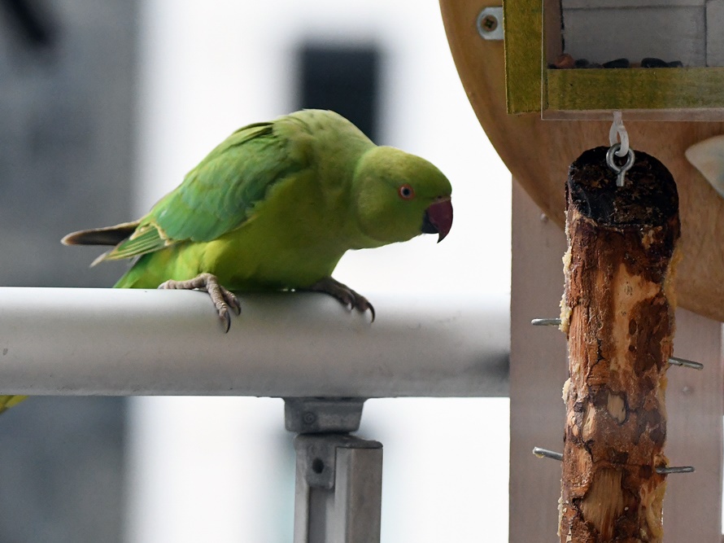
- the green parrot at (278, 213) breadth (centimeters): 8.9
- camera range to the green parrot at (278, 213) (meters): 0.668
